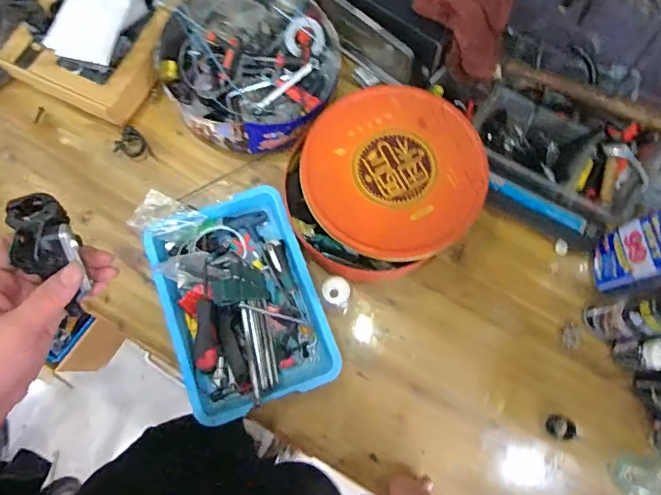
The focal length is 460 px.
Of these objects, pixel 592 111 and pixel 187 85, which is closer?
pixel 592 111

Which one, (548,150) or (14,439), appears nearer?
(548,150)

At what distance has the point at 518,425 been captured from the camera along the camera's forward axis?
71.6 cm

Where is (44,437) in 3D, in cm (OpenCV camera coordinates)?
(-84.7, 56.3, 134.9)

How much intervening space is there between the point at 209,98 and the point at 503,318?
0.626 m

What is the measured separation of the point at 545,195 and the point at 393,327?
0.337 meters

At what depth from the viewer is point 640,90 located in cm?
76.1

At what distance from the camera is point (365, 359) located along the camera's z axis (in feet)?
2.379

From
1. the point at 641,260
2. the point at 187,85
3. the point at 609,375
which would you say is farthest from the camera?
the point at 187,85

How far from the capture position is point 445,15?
0.646 meters

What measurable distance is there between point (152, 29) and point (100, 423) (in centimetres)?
116.5

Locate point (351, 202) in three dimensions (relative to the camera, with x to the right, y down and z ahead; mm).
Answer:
(32, -66, 675)

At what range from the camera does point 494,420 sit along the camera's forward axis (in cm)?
72.4

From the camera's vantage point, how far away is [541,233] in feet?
2.469

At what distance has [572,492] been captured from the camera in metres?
0.685

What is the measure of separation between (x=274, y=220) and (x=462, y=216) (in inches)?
11.79

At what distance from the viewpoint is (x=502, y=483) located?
27.66 inches

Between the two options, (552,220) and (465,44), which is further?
(552,220)

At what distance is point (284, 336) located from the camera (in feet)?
2.292

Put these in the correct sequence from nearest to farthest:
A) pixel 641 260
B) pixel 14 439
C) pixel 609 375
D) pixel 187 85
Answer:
pixel 641 260 < pixel 609 375 < pixel 187 85 < pixel 14 439

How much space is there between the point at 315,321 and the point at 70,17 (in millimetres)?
639

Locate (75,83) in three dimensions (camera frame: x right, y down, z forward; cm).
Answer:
(-43.8, -28.2, 78.0)

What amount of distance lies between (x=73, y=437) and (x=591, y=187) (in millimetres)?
1517
